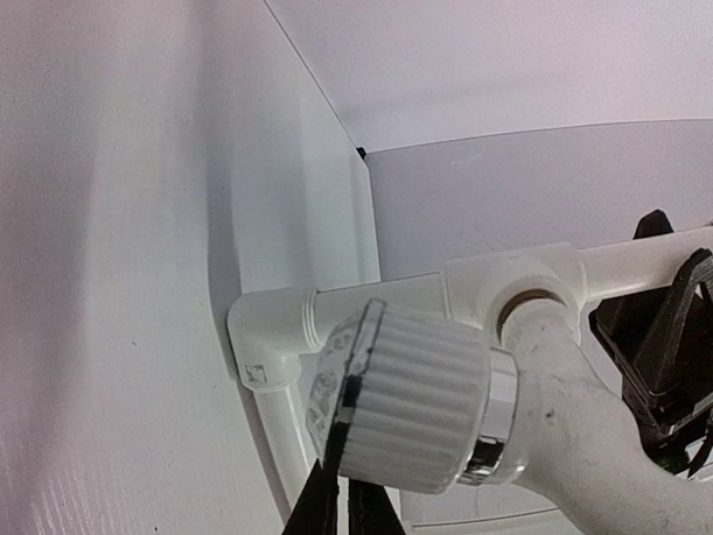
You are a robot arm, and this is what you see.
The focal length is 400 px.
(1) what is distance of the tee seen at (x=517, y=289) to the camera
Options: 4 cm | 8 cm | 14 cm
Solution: 14 cm
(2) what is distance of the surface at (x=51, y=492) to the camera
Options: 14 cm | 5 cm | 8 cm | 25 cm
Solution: 8 cm
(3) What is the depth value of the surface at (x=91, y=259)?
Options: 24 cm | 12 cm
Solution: 12 cm
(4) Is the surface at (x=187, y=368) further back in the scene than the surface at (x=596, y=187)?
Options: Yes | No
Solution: No
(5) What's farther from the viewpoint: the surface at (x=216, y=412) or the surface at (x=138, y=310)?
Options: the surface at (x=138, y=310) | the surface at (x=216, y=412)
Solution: the surface at (x=216, y=412)
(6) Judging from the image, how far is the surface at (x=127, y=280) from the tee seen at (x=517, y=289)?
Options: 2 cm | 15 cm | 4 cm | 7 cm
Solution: 15 cm
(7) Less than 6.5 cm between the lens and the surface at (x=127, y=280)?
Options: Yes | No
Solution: No
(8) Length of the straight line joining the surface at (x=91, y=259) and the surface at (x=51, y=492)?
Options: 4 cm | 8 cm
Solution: 8 cm
